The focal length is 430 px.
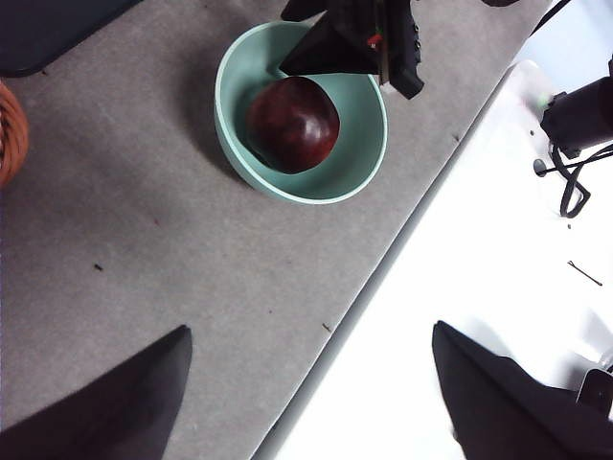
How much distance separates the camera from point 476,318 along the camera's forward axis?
1.264ft

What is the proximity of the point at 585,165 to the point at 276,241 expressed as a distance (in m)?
0.381

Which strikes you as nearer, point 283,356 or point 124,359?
point 124,359

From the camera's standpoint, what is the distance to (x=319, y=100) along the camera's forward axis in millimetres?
278

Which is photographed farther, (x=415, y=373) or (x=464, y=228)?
(x=464, y=228)

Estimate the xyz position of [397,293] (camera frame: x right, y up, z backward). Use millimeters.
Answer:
(69, -51, -354)

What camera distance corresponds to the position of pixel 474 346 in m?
0.104

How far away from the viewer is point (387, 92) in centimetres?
38.2

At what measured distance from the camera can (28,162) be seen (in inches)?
10.04

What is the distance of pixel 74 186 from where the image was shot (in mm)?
264

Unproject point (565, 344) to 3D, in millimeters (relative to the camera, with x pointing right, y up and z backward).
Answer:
(247, -112, -429)

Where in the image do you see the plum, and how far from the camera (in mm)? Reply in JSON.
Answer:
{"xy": [292, 125], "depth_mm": 271}

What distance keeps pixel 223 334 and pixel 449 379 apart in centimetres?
20.8

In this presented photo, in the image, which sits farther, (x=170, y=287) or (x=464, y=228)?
(x=464, y=228)

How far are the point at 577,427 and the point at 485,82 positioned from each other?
0.429m

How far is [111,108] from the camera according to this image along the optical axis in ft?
0.916

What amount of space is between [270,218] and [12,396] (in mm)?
184

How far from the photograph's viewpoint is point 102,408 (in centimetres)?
8.0
